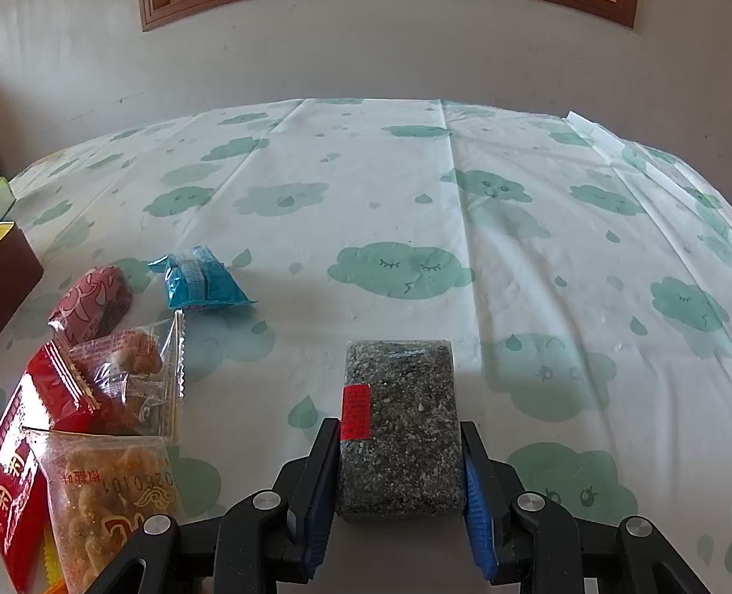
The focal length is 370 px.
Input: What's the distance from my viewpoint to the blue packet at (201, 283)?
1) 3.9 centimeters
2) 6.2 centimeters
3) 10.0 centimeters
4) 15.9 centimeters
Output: 4) 15.9 centimeters
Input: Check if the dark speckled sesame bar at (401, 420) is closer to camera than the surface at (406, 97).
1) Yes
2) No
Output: 1) Yes
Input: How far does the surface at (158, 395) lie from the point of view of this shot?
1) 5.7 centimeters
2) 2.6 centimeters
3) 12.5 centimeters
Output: 3) 12.5 centimeters
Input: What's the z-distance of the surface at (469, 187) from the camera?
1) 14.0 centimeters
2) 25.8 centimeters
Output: 2) 25.8 centimeters
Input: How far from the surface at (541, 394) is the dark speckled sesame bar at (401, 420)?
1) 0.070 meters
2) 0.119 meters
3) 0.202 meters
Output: 1) 0.070 meters
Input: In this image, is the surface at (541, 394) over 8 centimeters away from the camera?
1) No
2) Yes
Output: 2) Yes
